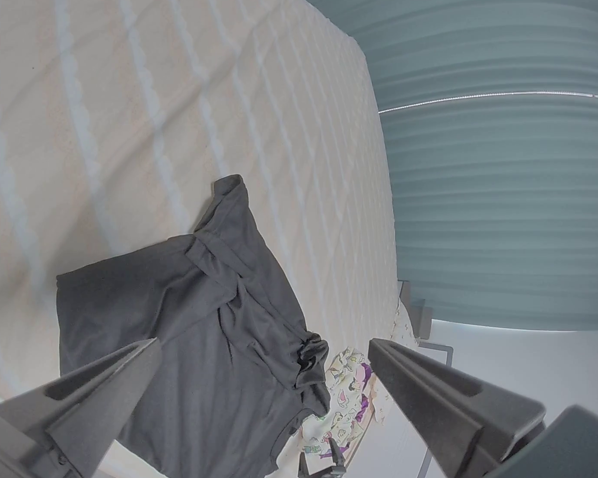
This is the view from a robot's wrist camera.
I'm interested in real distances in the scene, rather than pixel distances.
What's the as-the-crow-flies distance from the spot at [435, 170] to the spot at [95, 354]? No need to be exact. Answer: About 169 cm
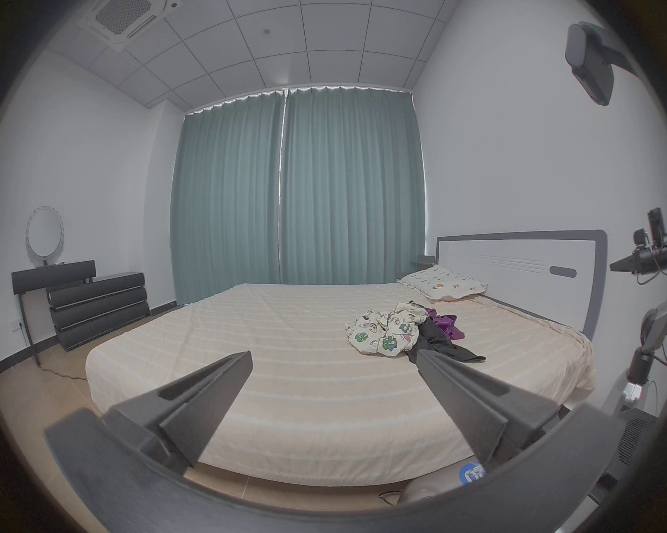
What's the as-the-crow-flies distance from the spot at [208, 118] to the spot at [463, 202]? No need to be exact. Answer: About 330 cm
